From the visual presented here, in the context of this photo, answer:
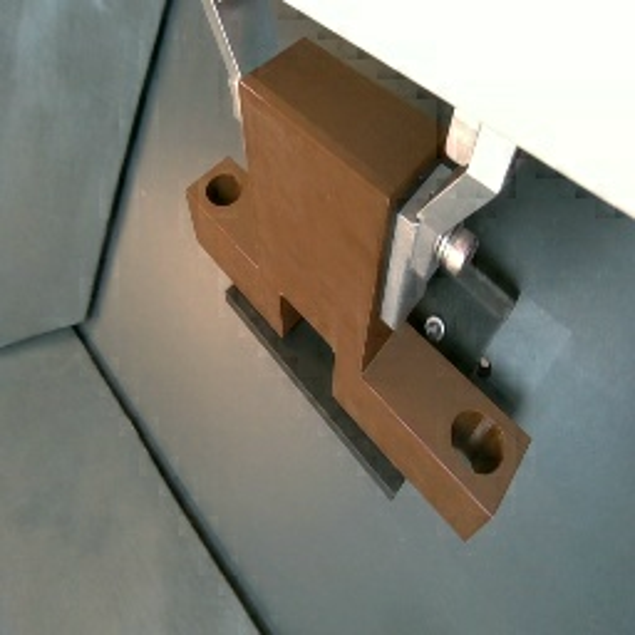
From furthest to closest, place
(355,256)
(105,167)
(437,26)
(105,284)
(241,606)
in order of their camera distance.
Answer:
(105,284) > (105,167) > (241,606) > (355,256) > (437,26)

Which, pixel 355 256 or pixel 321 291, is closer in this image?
pixel 355 256

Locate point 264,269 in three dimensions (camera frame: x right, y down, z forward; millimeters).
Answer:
(-21, -16, 176)

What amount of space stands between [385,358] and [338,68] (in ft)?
0.277

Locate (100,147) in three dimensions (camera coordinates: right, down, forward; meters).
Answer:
(-0.160, -0.097, 0.293)

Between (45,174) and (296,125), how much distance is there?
271mm

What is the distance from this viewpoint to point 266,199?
0.480ft

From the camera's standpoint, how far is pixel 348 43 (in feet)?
0.682

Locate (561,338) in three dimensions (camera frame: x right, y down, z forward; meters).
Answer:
(0.112, 0.007, 0.171)

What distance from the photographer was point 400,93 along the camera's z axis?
0.198 metres

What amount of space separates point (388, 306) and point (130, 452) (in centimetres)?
26.8

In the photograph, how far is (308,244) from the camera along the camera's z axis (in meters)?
0.139

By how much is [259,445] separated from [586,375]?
0.188 metres

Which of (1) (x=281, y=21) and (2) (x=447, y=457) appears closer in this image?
(2) (x=447, y=457)

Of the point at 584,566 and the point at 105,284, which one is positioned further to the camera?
the point at 105,284

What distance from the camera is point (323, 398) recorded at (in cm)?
19.3

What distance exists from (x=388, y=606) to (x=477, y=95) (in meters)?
0.220

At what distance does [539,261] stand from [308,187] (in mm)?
115

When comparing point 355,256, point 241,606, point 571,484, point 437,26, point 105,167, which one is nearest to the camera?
point 437,26

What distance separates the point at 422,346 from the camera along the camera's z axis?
0.164 metres

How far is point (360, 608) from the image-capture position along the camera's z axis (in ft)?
0.766

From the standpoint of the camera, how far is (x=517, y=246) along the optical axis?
17.6 centimetres

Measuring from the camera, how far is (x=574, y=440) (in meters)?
0.171
